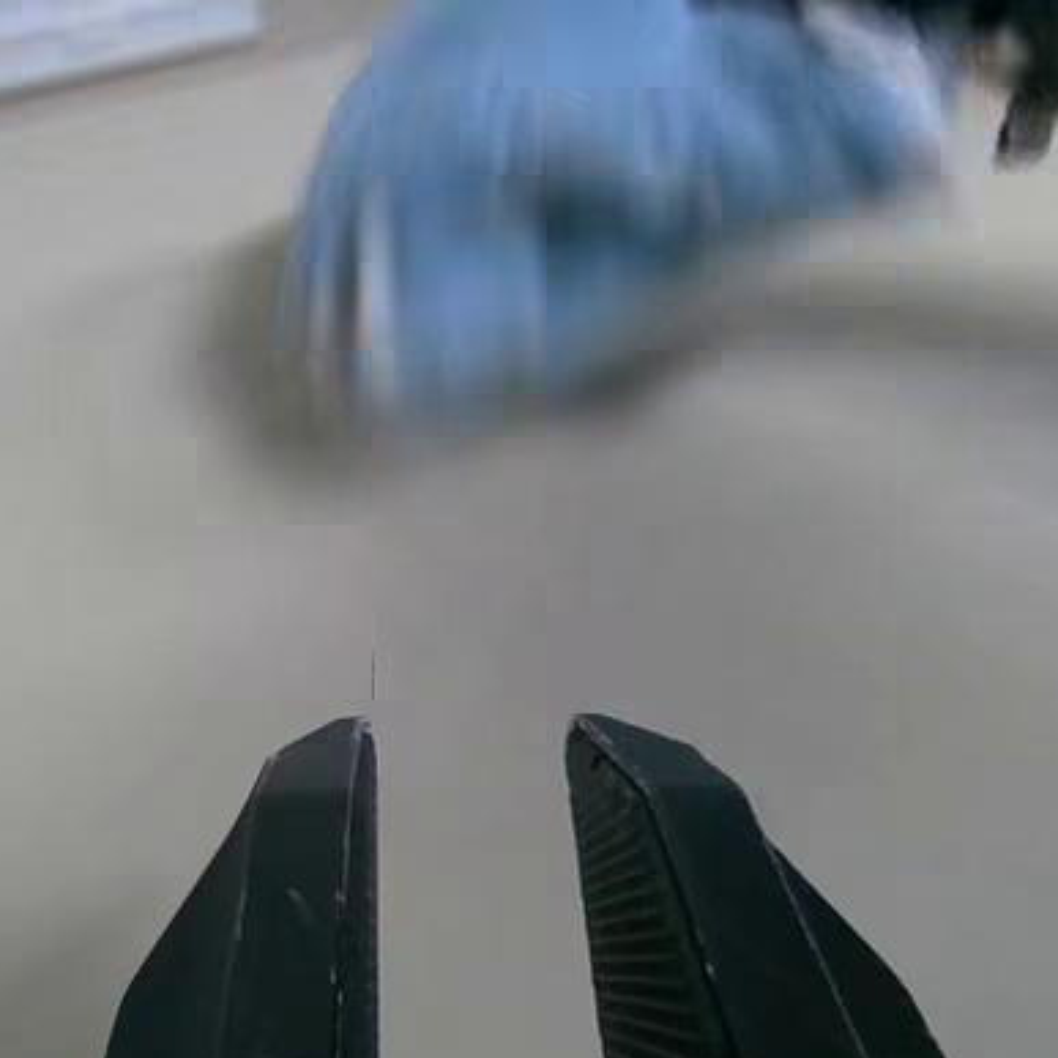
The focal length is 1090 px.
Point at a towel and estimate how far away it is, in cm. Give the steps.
Position in the image: (591, 195)
Endpoints: (299, 207), (851, 207)
Size in pixels = 851 − 299 = 552 px
Real size ≈ 13.1 cm
Depth = focal length × real size / size in pixels = 1090 × 13.1 / 552 = 25.9 cm
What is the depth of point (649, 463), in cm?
25.2
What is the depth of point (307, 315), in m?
0.256
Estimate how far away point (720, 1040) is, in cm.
6.1
